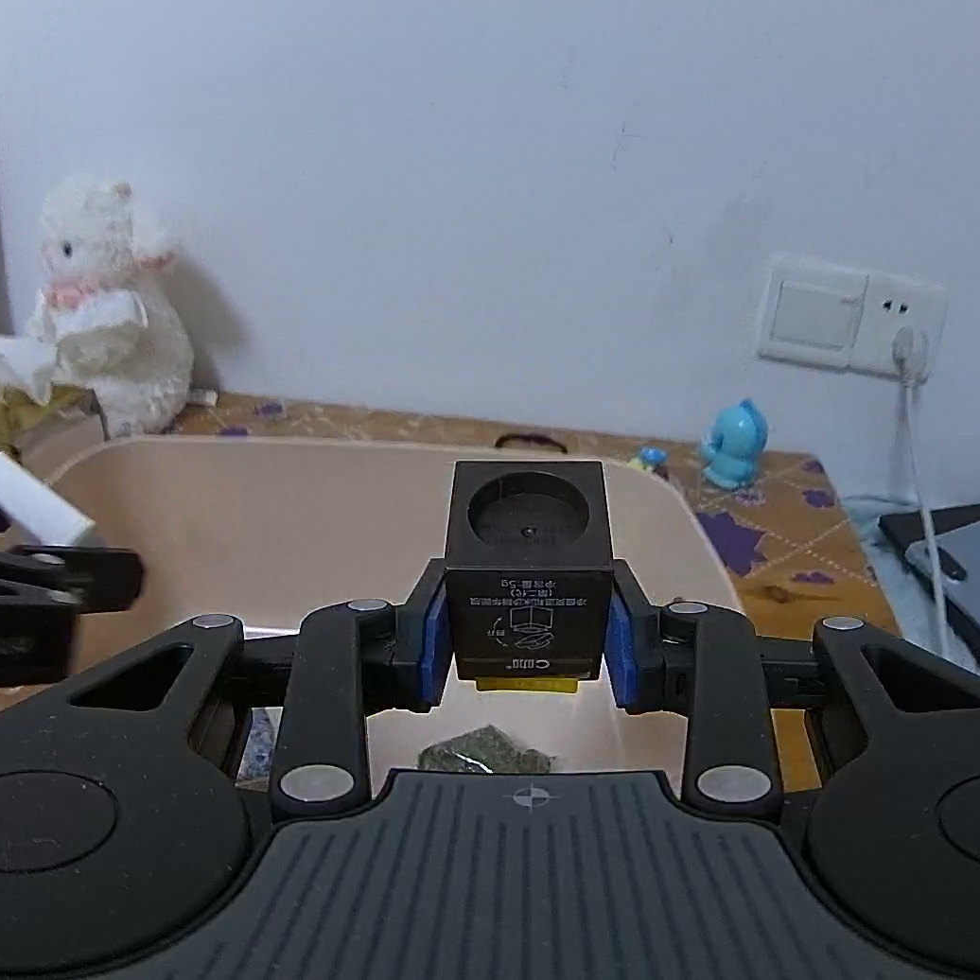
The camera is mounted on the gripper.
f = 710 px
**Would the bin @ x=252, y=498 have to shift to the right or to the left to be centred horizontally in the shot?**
right

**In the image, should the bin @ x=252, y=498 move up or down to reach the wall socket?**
up

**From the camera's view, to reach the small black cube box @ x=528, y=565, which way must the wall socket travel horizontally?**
left

